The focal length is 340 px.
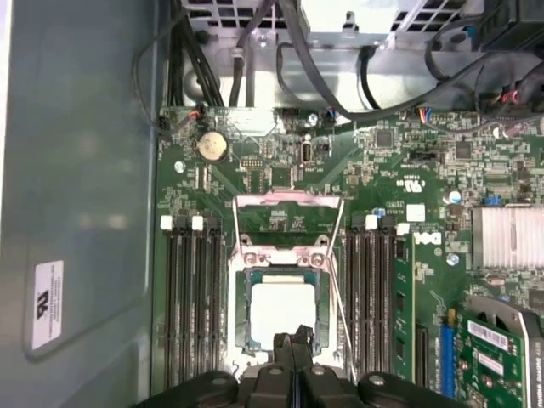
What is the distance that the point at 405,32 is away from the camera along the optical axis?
25.3cm

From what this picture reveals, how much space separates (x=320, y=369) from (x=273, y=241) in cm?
13.1

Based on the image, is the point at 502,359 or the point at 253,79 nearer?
the point at 502,359

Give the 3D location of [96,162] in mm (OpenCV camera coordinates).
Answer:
(-83, -22, 159)

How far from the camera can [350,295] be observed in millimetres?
234

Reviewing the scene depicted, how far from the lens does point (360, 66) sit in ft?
0.84

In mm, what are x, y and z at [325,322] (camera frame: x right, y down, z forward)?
(38, 79, 234)

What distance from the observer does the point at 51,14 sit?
12.4cm

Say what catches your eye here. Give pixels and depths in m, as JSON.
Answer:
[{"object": "cpu", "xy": [284, 311], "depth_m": 0.227}, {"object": "green board", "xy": [399, 187], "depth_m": 0.241}]

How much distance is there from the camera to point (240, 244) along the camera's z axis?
0.23m

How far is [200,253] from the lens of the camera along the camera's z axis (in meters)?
0.23

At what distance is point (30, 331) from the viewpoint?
11.6 centimetres

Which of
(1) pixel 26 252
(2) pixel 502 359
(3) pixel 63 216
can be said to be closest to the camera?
(1) pixel 26 252

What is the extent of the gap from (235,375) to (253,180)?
135 millimetres

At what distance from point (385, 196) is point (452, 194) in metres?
0.04

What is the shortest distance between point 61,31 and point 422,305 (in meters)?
0.26

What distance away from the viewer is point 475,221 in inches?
9.28

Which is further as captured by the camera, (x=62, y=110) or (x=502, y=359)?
(x=502, y=359)
